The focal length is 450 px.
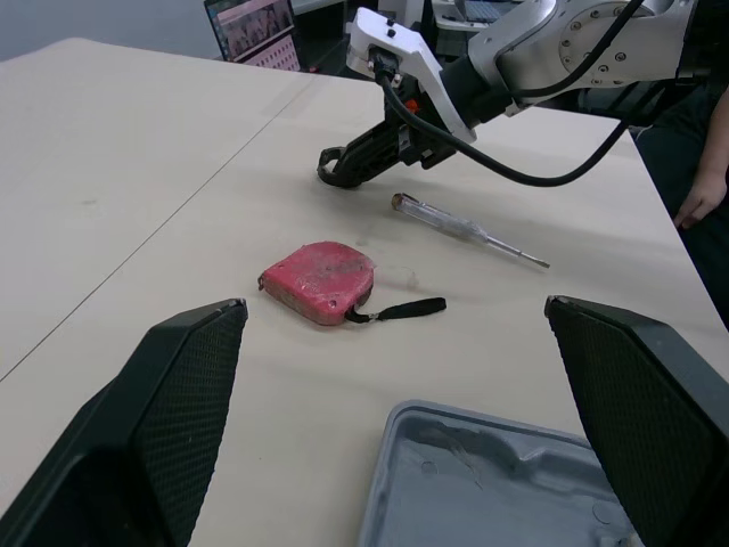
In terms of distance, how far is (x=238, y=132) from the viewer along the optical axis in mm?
476

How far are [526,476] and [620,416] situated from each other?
0.468ft

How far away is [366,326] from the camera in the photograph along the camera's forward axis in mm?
275

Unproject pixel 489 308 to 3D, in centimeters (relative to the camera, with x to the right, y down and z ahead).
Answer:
(8.3, 2.3, 29.3)

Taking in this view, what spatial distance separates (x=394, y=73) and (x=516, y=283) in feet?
0.54

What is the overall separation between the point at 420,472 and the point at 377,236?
189 millimetres

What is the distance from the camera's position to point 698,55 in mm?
243

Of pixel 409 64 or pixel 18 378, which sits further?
pixel 409 64

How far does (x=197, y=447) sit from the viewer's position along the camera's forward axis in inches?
2.93

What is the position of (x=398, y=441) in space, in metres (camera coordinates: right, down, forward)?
(0.016, 0.077, 0.206)

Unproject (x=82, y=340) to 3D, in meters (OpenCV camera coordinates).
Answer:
(-0.163, 0.039, 0.261)

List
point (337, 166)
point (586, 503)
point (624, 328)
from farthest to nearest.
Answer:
point (337, 166), point (586, 503), point (624, 328)

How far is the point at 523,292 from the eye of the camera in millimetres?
307

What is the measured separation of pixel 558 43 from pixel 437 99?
79 mm

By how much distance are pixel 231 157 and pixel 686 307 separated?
0.40 metres

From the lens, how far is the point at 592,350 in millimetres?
82

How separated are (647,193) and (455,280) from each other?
0.809ft

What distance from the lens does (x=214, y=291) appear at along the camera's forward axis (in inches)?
11.57

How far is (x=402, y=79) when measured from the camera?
0.31 m

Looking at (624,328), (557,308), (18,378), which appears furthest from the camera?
(18,378)

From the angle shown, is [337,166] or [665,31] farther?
[337,166]

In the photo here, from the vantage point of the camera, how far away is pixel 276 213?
14.34 inches

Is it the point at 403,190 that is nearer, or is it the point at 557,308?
the point at 557,308
